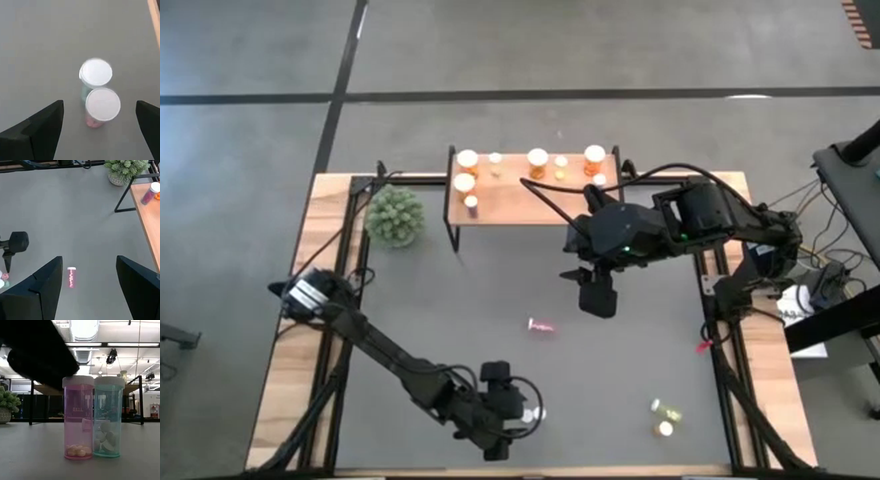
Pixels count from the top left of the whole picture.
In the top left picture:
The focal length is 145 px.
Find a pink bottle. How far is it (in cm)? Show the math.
Position in the image: (102, 107)
Opposite edges: (102, 87), (103, 123)
Span in the image = √((103 − 102)² + (123 − 87)²) = 36 px
Real span ≈ 2.7 cm
Depth = focal length × real span ÷ span in the image = 145 × 2.7 ÷ 36 = 10.9 cm
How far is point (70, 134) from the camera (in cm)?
15.2
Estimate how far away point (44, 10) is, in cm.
22.2
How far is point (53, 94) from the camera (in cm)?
16.8
